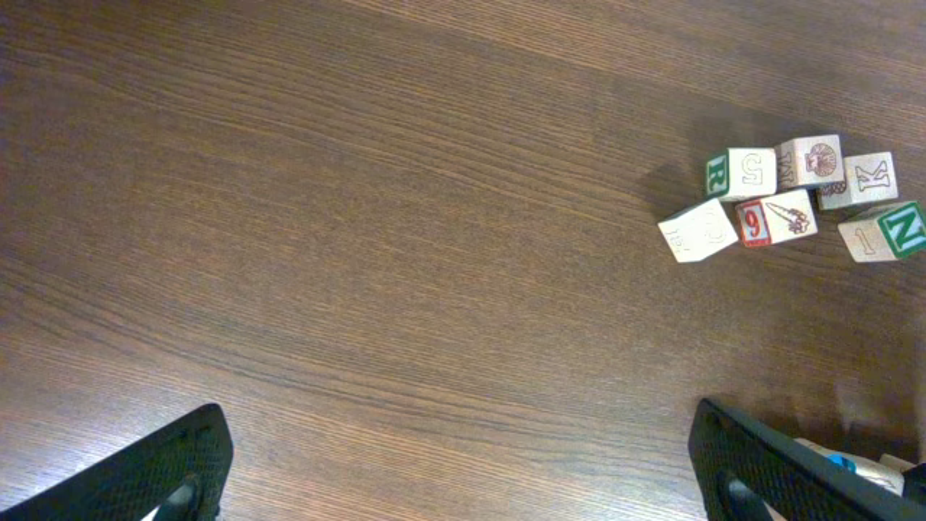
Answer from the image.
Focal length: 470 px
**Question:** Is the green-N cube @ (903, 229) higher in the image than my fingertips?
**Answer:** Yes.

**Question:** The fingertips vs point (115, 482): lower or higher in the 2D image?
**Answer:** In the 2D image, the fingertips appear higher than point (115, 482).

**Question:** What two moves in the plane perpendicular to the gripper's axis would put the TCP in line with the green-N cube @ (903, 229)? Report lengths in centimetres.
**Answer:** Shift 28 centimetres right and 4 centimetres down.

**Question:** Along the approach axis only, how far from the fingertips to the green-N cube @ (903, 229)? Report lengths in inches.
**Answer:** The green-N cube @ (903, 229): 8 inches.

